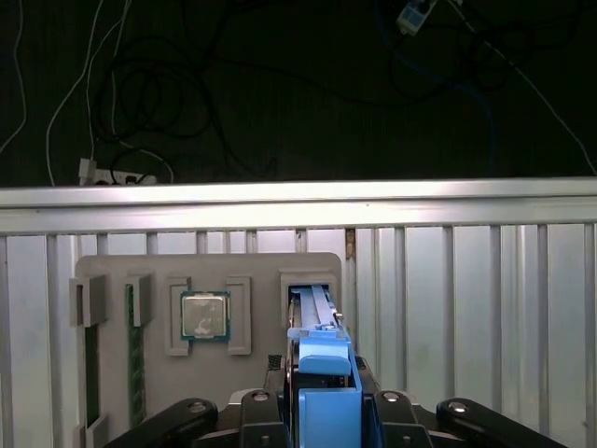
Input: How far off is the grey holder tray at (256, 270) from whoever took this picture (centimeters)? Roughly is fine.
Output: 29 cm
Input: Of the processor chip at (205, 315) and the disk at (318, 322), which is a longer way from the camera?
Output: the processor chip
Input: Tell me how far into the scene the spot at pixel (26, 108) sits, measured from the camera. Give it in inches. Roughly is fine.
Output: 44 in
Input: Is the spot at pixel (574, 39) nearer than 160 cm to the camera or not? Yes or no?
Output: yes
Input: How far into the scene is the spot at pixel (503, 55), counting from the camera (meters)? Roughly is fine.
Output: 1.15 m
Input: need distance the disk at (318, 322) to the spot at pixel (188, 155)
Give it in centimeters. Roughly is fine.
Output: 106 cm
